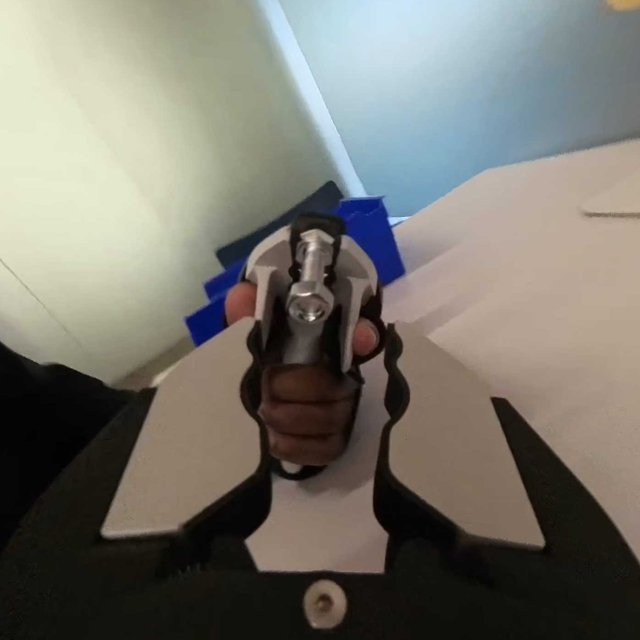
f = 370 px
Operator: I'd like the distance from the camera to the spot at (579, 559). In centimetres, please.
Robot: around 5.4cm
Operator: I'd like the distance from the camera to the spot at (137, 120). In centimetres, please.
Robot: around 121.6cm
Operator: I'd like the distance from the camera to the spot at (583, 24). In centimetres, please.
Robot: around 48.1cm
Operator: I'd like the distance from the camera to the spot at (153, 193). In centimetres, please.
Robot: around 127.0cm
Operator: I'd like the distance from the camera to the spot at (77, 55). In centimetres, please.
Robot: around 113.9cm
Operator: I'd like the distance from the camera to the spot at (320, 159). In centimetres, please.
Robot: around 140.1cm
